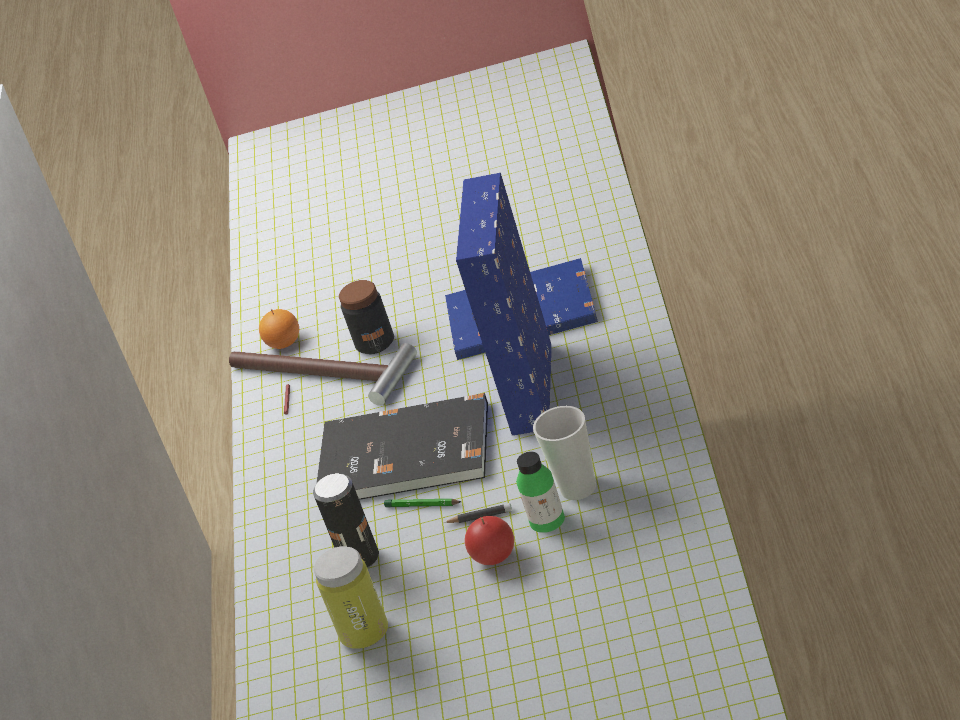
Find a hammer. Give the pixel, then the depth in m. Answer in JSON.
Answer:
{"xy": [334, 368], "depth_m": 3.220}

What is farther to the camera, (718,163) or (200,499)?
(718,163)

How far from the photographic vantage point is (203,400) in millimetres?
4882

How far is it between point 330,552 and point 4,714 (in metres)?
0.542

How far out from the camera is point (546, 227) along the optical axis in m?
3.407

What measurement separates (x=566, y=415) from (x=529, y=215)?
65.0 cm

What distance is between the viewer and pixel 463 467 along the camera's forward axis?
2.971m

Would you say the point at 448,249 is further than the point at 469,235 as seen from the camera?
Yes

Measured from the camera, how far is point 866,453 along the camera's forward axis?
4.199m

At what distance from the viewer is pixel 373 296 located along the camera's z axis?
3.209 meters

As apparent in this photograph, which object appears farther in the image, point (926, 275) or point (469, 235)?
point (926, 275)

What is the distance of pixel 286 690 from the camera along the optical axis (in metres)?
2.747

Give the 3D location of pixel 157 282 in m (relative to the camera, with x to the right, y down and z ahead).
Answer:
(-0.783, -0.188, 5.312)

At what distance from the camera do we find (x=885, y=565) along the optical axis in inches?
155.68

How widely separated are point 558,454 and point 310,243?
0.861 metres

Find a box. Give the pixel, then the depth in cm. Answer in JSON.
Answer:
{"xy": [504, 301], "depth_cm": 288.5}

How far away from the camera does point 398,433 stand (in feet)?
10.056

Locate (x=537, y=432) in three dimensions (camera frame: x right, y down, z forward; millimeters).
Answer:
(75, 94, 2851)

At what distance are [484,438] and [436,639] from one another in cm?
37.7
